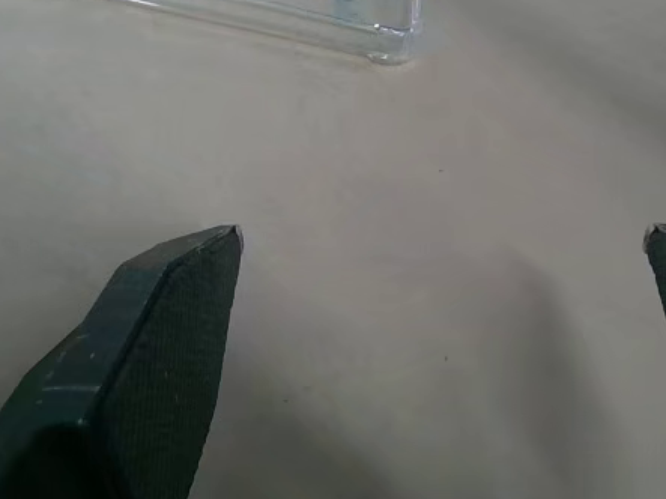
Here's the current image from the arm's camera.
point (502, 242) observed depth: 13.3 cm
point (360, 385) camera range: 10.9 cm
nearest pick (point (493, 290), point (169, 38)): point (493, 290)
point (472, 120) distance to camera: 15.2 cm
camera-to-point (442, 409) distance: 10.9 cm
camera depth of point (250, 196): 12.8 cm
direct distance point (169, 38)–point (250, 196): 5.3 cm
